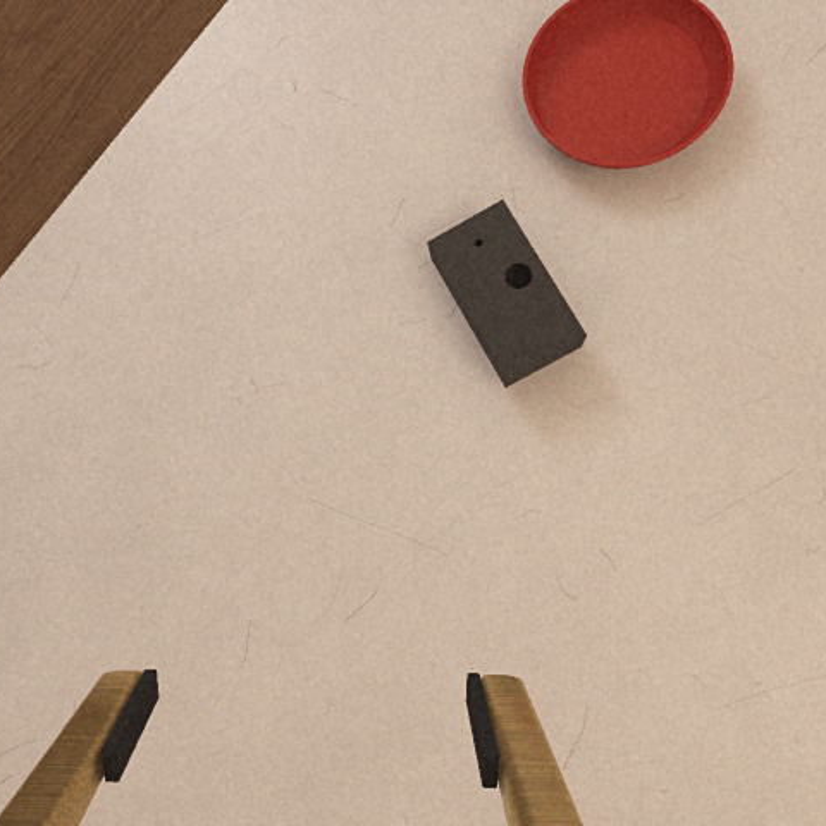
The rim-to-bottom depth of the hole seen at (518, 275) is 0.6 inches.
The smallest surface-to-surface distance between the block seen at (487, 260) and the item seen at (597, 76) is 1.5 inches.
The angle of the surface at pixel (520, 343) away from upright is 90°.
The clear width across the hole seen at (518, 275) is 0.5 inches.
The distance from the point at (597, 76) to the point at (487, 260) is 4.6 inches.
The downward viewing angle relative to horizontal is 79°.
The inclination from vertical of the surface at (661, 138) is 89°.
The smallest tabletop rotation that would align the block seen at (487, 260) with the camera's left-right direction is 62°.
